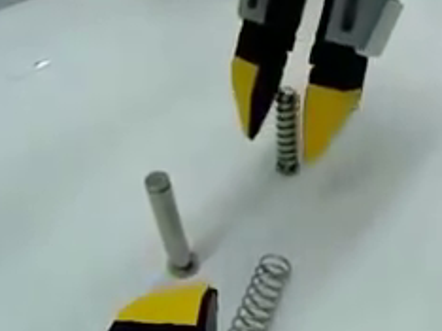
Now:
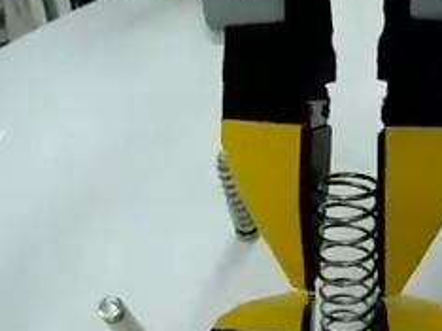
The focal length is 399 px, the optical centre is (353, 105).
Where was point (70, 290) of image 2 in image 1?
[108, 187]
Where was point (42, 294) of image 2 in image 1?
[79, 186]
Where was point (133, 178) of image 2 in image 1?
[189, 109]
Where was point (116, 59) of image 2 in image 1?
[187, 13]
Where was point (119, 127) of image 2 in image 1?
[183, 68]
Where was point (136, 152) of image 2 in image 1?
[196, 90]
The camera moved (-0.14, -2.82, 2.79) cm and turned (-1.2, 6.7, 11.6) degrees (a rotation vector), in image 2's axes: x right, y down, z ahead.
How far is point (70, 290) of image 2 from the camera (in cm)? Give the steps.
Same point in image 1: (108, 187)
Lens distortion: too large to triangulate
Depth by eye ≈ 17.7 cm
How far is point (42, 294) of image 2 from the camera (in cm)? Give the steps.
Same point in image 1: (79, 186)
Lens distortion: too large to triangulate
Depth by eye ≈ 17.1 cm
